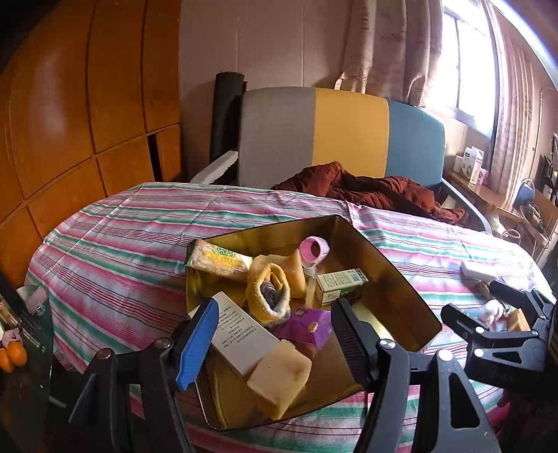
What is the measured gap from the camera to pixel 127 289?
0.980 feet

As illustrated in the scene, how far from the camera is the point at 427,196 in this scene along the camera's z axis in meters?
0.59

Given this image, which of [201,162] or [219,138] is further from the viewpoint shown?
[201,162]

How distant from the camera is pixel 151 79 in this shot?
765 mm

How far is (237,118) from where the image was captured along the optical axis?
1.03 meters

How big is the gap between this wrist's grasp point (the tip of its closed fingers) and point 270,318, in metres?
0.10

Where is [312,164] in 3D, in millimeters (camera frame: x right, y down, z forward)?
(185, -386, 983)

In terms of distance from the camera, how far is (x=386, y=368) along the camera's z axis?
6.2 cm

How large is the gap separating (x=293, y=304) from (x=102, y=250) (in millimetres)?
434

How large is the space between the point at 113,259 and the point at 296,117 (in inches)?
37.53

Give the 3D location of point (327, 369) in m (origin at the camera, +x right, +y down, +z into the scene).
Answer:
(0.062, 0.146, 0.213)

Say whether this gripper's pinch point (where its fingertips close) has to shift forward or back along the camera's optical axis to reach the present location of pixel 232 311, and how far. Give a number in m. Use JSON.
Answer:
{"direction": "forward", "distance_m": 0.086}

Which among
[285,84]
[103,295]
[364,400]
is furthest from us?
[285,84]

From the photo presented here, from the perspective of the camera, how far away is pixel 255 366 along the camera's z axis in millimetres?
166

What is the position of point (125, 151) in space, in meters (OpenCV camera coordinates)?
(-0.715, -0.444, 0.776)

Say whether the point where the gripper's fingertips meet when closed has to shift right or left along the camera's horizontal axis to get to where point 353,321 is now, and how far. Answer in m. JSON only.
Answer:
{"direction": "right", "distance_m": 0.038}

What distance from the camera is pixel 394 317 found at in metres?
0.26

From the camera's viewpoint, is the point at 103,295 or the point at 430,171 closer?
the point at 103,295

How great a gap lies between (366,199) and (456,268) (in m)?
0.34

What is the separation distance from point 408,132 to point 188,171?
1414 millimetres

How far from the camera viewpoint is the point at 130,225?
459 mm

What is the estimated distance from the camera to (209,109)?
44.42 inches

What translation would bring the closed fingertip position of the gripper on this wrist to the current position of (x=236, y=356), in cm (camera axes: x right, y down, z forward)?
(-3.4, 6.8, 4.3)

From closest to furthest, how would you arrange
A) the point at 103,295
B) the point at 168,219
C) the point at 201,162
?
the point at 103,295
the point at 168,219
the point at 201,162

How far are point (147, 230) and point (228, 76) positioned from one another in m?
1.01

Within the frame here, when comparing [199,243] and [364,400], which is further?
[199,243]

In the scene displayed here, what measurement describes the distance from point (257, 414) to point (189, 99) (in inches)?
60.97
